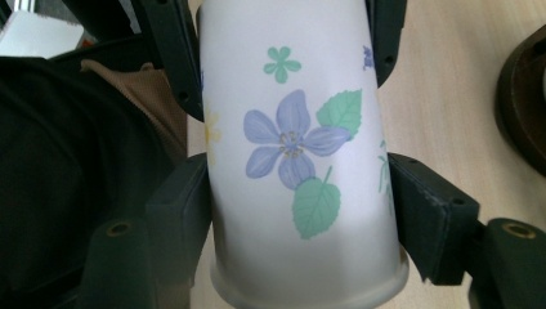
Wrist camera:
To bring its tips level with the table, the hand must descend 5cm.
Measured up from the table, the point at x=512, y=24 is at 0cm.
